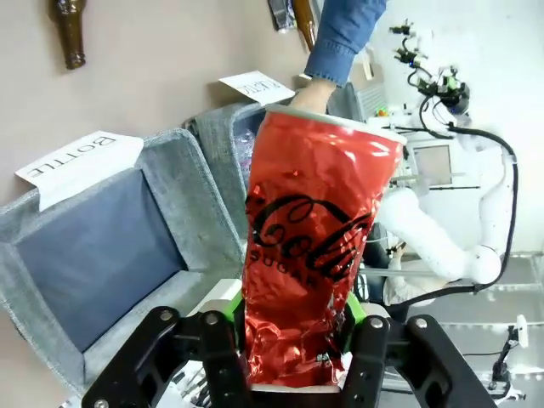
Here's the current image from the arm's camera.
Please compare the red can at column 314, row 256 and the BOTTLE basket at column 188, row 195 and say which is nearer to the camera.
the red can
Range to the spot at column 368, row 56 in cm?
roughly 207.6 centimeters
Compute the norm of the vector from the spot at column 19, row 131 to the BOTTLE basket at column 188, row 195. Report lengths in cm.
roughly 25.1 centimeters
